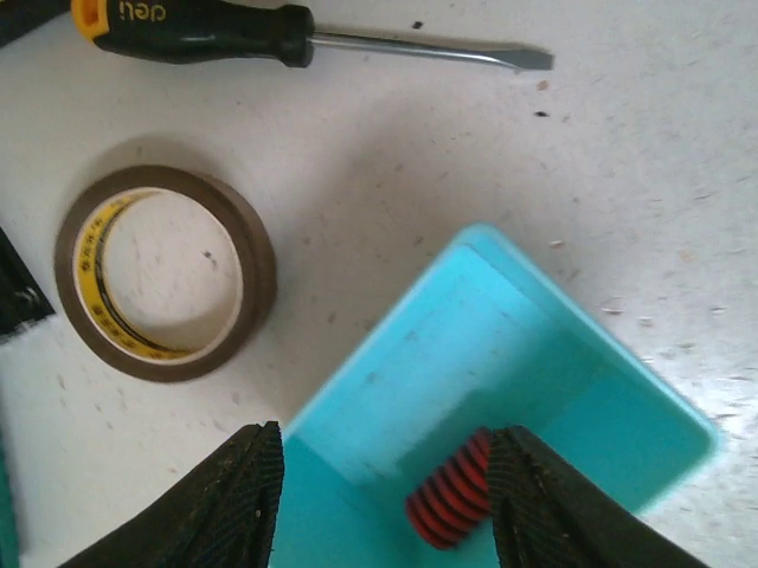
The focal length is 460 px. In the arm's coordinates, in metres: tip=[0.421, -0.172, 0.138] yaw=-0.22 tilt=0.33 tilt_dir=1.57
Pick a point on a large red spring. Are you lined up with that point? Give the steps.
Large red spring: at (448, 505)
Going straight down, the gripper lands at: (410, 328)
Gap right in the picture ≈ 0.018 m
Gap up in the picture ≈ -0.082 m
Picture right, in the arm's axes = (cos(yaw), sin(yaw)) = (cos(-0.22), sin(-0.22)) = (0.976, -0.218)
Picture up, in the arm's axes = (-sin(yaw), cos(yaw)) = (0.218, 0.976)
Move = gap right × picture right + gap up × picture up = 0.018 × (0.976, -0.218) + (-0.082) × (0.218, 0.976) = (0.000, -0.084) m
Goal = tip + move = (0.421, -0.172) + (0.000, -0.084) = (0.421, -0.256) m
Distance to move = √(0.000² + (-0.084)²) = 0.084 m
Lined up (within 0.02 m)? 0.084 ≥ 0.02, so no
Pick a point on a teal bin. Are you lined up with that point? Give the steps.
Teal bin: at (486, 346)
Going straight down, the gripper lands at: (410, 328)
Gap right in the picture ≈ 0.035 m
Gap up in the picture ≈ -0.009 m
Picture right, in the arm's axes = (cos(yaw), sin(yaw)) = (cos(-0.22), sin(-0.22)) = (0.976, -0.218)
Picture up, in the arm's axes = (-sin(yaw), cos(yaw)) = (0.218, 0.976)
Move = gap right × picture right + gap up × picture up = 0.035 × (0.976, -0.218) + (-0.009) × (0.218, 0.976) = (0.032, -0.016) m
Goal = tip + move = (0.421, -0.172) + (0.032, -0.016) = (0.453, -0.188) m
Distance to move = √(0.032² + (-0.016)²) = 0.036 m
Lined up (within 0.02 m)? 0.036 ≥ 0.02, so no
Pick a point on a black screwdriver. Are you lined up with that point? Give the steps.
Black screwdriver: at (159, 30)
Going straight down, the gripper lands at: (410, 328)
Gap right in the picture ≈ -0.097 m
Gap up in the picture ≈ 0.124 m
Picture right, in the arm's axes = (cos(yaw), sin(yaw)) = (cos(-0.22), sin(-0.22)) = (0.976, -0.218)
Picture up, in the arm's axes = (-sin(yaw), cos(yaw)) = (0.218, 0.976)
Move = gap right × picture right + gap up × picture up = -0.097 × (0.976, -0.218) + 0.124 × (0.218, 0.976) = (-0.068, 0.142) m
Goal = tip + move = (0.421, -0.172) + (-0.068, 0.142) = (0.353, -0.030) m
Distance to move = √((-0.068)² + 0.142²) = 0.157 m
Lined up (within 0.02 m)? 0.157 ≥ 0.02, so no
